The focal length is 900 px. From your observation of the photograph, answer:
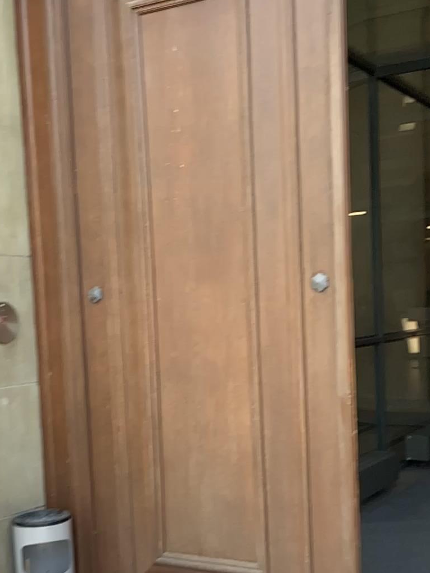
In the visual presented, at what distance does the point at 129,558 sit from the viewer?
344 cm

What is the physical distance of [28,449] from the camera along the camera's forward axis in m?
3.51

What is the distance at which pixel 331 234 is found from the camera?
3.03m

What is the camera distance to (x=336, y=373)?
3010 mm

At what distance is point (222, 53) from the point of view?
10.6 ft

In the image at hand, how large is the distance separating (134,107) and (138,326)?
81 centimetres

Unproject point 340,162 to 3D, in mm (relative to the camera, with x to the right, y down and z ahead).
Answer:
(411, -402, 3009)

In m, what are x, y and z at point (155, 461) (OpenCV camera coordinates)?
(-0.23, 0.67, 3.39)

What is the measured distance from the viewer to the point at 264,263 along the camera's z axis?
10.3ft

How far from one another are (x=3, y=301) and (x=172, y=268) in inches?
27.2

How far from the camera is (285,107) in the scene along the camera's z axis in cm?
308

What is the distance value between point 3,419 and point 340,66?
1.79 meters

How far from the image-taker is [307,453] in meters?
3.05

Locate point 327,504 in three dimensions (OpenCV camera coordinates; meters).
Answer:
(0.38, 0.74, 3.00)

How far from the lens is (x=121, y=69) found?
11.3ft
